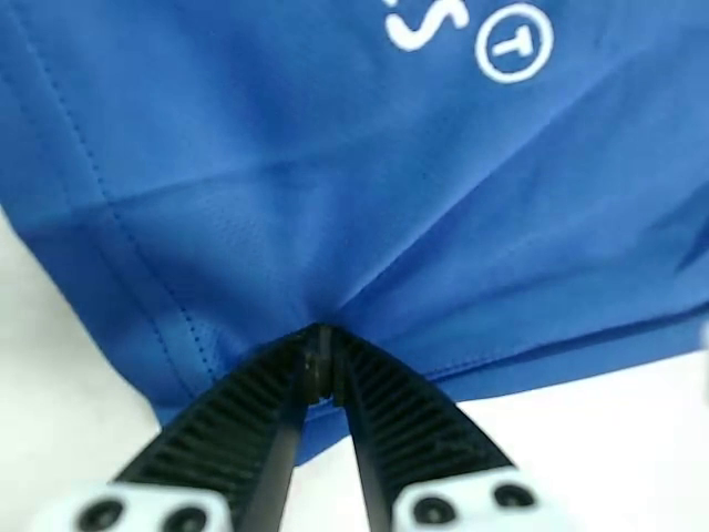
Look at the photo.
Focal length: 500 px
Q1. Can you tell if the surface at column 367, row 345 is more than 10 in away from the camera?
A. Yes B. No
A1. B

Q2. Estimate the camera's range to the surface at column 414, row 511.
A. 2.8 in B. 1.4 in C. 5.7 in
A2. A

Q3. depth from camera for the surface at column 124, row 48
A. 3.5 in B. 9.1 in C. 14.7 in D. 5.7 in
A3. A

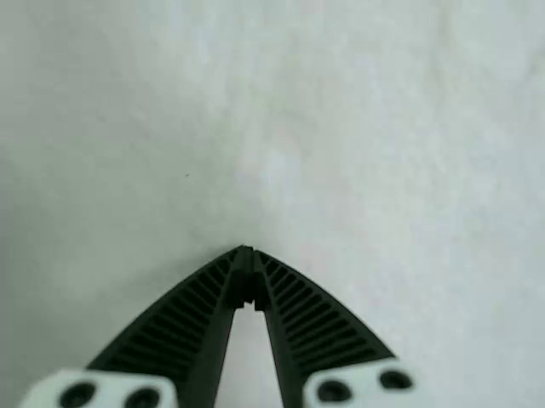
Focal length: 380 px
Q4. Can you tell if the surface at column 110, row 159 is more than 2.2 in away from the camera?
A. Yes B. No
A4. A

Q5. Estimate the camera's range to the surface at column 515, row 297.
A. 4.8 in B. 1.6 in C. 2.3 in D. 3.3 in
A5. A

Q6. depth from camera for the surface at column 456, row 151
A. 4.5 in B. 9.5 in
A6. A

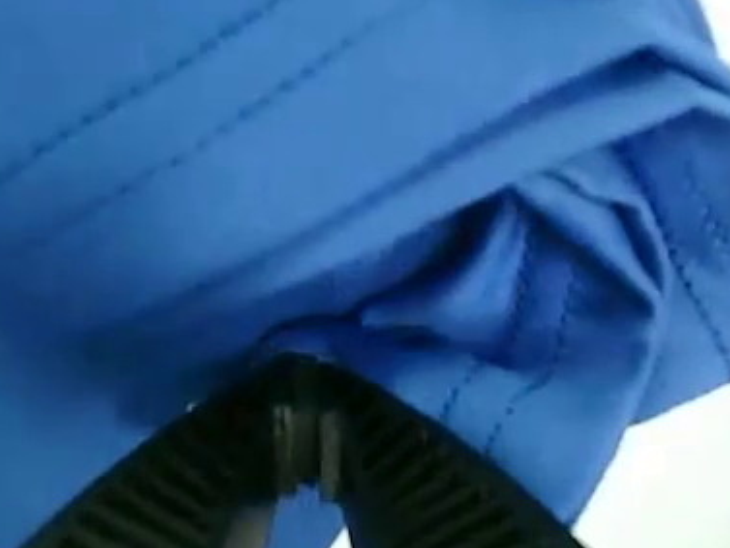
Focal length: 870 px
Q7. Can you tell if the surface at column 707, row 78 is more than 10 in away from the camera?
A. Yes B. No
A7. B

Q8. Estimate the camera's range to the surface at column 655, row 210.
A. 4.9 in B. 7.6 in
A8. A

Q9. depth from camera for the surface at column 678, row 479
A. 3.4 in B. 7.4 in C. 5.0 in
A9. B

